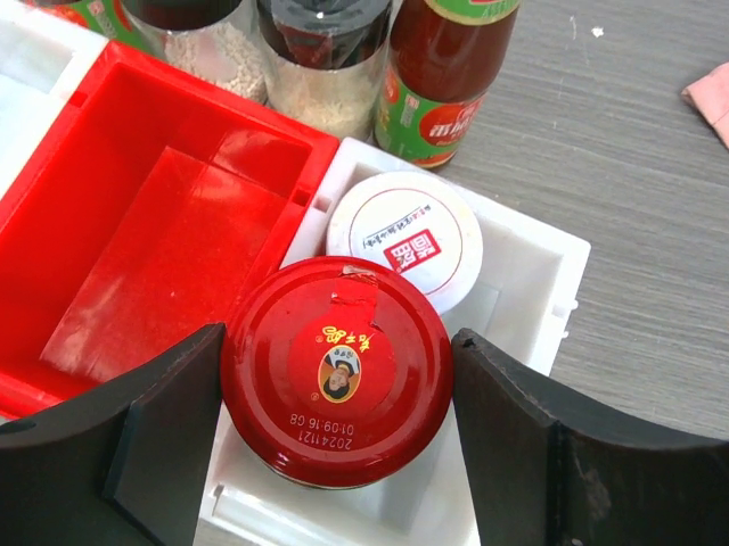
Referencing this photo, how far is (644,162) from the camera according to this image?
323 mm

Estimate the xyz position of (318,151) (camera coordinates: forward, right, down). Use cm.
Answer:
(22.2, -2.1, -5.5)

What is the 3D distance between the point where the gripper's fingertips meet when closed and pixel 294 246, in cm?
7.1

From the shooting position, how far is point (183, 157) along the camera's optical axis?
29.5cm

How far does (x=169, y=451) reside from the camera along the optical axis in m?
0.099

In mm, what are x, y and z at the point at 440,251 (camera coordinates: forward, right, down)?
(192, 29, -8)

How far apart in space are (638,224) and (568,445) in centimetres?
28.4

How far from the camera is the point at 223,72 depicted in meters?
0.263

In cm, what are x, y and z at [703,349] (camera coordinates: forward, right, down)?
(29.4, 19.9, 4.5)

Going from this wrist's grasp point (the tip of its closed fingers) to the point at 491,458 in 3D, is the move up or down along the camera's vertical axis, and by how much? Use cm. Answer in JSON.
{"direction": "down", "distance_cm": 2.1}

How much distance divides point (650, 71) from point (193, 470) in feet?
1.231

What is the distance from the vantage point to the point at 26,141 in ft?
0.698

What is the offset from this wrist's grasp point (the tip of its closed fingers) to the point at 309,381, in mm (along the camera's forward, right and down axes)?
(-17, -6, 9)

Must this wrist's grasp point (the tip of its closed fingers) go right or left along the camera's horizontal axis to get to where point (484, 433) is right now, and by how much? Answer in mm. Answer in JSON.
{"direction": "right", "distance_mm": 36}

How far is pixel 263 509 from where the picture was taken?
20.8cm

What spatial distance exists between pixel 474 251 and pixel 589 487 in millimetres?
134

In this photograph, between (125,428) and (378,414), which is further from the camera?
(378,414)

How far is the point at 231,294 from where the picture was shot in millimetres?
277

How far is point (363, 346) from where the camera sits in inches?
5.30

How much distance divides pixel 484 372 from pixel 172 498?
73 millimetres

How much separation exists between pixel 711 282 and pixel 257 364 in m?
0.296

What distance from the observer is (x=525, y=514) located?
0.289ft

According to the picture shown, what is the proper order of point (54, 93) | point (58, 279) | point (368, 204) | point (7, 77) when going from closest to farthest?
1. point (368, 204)
2. point (54, 93)
3. point (58, 279)
4. point (7, 77)

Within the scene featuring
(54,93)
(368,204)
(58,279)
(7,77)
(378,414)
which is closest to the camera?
(378,414)

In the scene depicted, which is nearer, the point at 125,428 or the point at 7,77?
the point at 125,428

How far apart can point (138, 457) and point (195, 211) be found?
22.2 centimetres

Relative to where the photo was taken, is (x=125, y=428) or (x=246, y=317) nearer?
(x=125, y=428)
